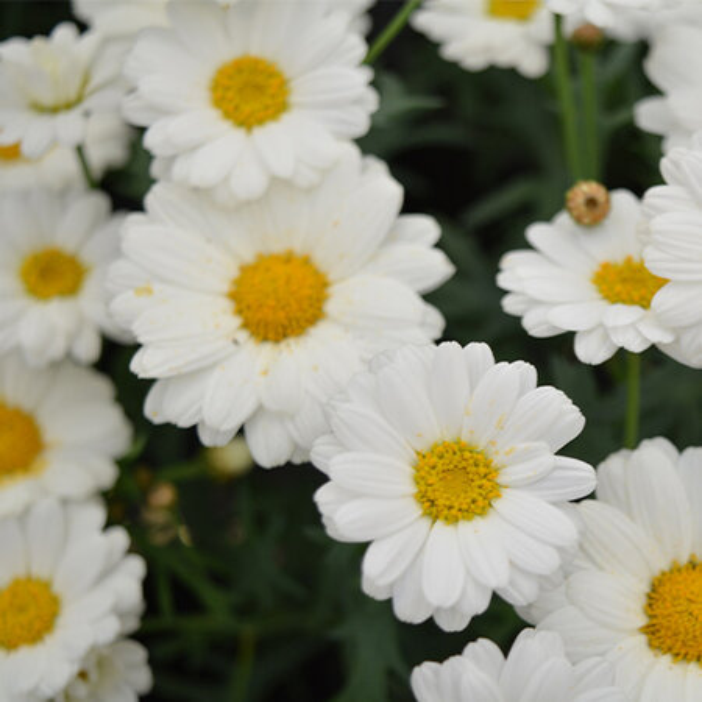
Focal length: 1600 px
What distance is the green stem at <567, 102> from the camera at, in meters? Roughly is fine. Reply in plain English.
The distance between the lens and the green stem at <567, 102> is 0.26 m.
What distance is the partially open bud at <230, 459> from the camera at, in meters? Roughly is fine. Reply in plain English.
The distance between the lens and the partially open bud at <230, 459> is 0.28 m.
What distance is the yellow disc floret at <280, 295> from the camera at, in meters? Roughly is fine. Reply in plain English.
The distance between the lens and the yellow disc floret at <280, 295> is 0.24 m.
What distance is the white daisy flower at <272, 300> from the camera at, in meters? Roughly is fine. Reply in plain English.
The distance between the lens and the white daisy flower at <272, 300> is 0.24 m.
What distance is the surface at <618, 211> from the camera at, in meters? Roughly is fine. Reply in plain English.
The distance between the lens and the surface at <618, 211> is 0.24 m.
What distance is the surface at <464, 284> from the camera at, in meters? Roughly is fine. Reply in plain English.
The distance between the lens and the surface at <464, 284> is 0.28 m.
